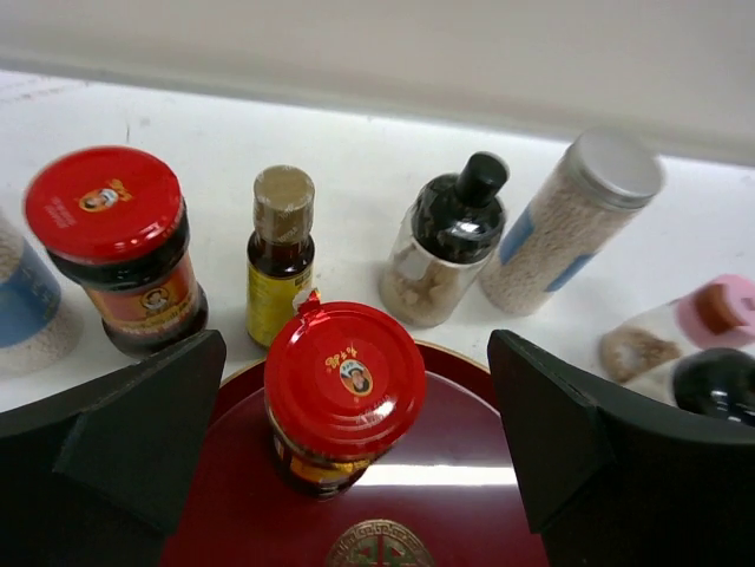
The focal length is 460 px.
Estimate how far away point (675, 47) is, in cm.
45.9
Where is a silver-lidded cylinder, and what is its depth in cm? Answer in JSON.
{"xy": [569, 217], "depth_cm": 28.8}
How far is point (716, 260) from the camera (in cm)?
46.9
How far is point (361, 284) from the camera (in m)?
0.371
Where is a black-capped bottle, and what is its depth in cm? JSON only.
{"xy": [451, 242], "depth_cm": 27.7}
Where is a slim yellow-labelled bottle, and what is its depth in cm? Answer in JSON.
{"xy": [281, 259], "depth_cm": 23.9}
